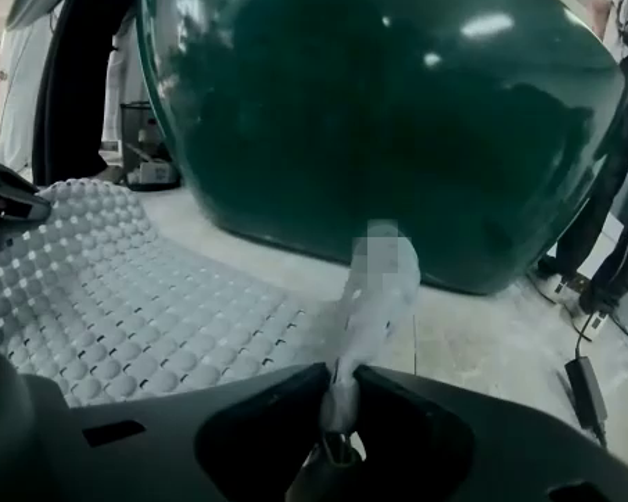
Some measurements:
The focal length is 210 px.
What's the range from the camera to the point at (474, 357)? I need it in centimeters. The depth is 21.9 cm.
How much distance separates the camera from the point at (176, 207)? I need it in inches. Approximately 19.9 in.
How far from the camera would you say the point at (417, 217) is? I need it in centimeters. Maybe 26.8 cm.
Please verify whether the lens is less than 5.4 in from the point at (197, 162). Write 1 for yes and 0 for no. 0
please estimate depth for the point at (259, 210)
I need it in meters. About 0.340 m.
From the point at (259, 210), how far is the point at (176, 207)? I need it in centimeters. 31.9 cm or so.
